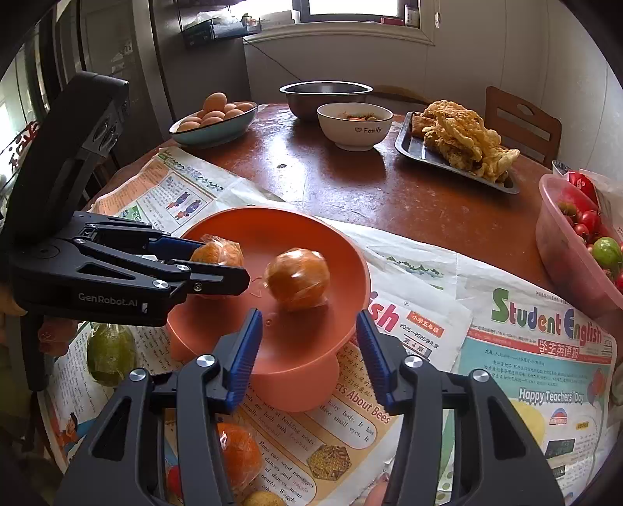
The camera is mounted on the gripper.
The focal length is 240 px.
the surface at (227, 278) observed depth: 5.5 inches
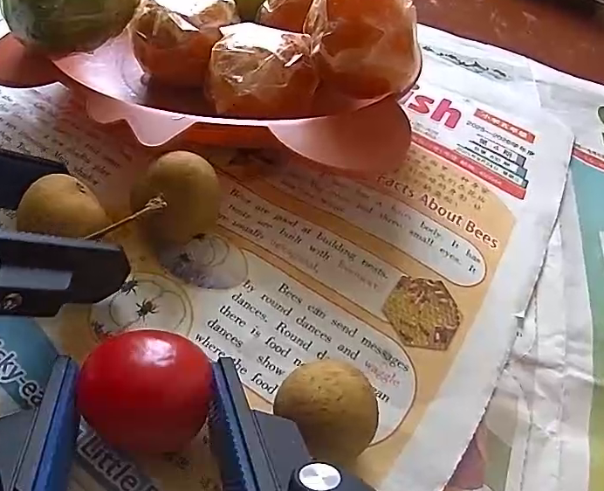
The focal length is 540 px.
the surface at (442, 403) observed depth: 5.4 inches
